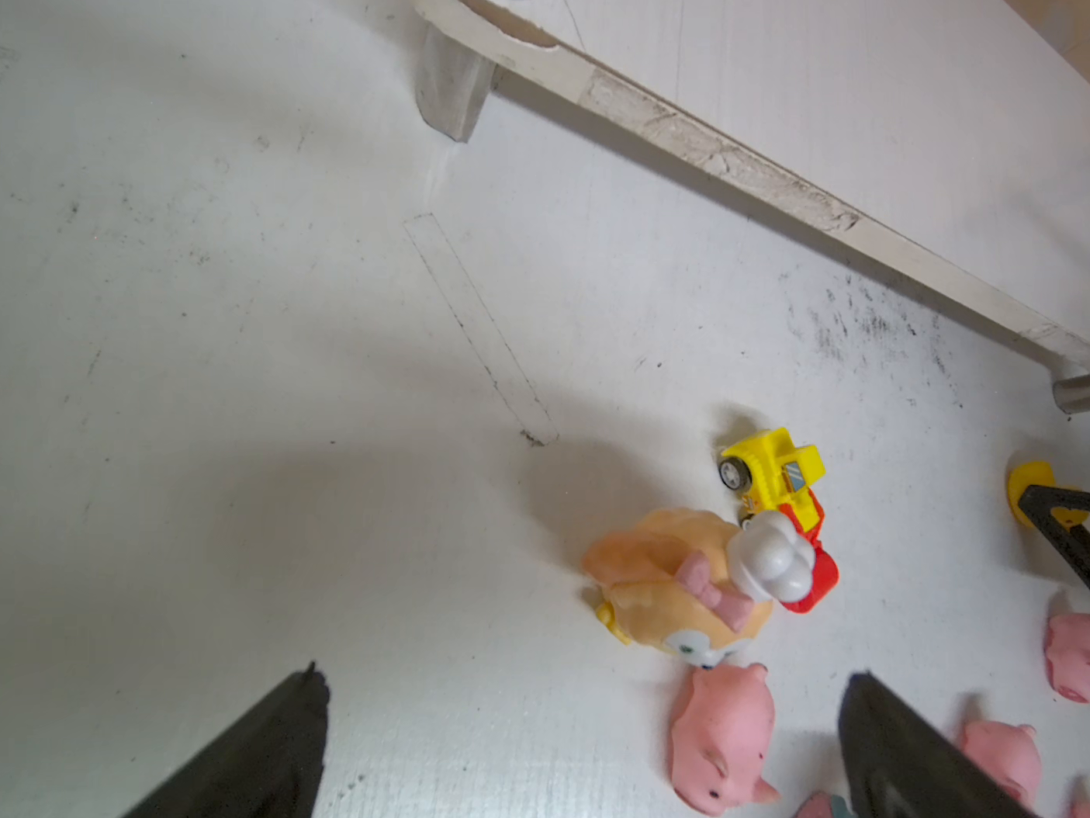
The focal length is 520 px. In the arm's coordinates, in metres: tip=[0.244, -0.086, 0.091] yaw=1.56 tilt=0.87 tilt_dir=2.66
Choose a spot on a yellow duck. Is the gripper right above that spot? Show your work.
Yellow duck: pixel (1033, 481)
Going straight down, the gripper lands at: (460, 645)
Offset right in the image ≈ 0.355 m
Offset up in the image ≈ 0.070 m
Image right, in the arm's axes = (cos(yaw), sin(yaw)) = (cos(1.56), sin(1.56)) = (0.011, 1.000)
Image up, in the arm's axes = (-sin(yaw), cos(yaw)) = (-1.000, 0.011)
Move = offset right · image right + offset up · image up = 0.355 · (0.011, 1.000) + 0.070 · (-1.000, 0.011) = (-0.066, 0.356) m
Target = tip + move = (0.244, -0.086) + (-0.066, 0.356) = (0.178, 0.270) m
Distance to move = √((-0.066)² + 0.356²) = 0.362 m
Lined up (within 0.02 m)? 0.362 ≥ 0.02, so no
